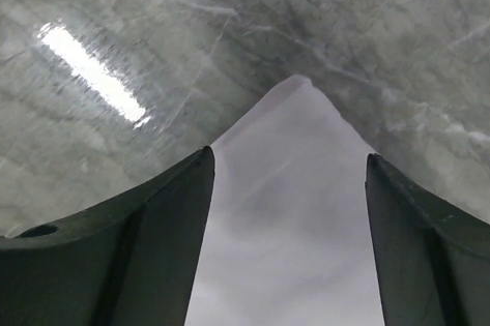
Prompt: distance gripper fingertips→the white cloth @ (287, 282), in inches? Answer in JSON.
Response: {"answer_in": 3.0}

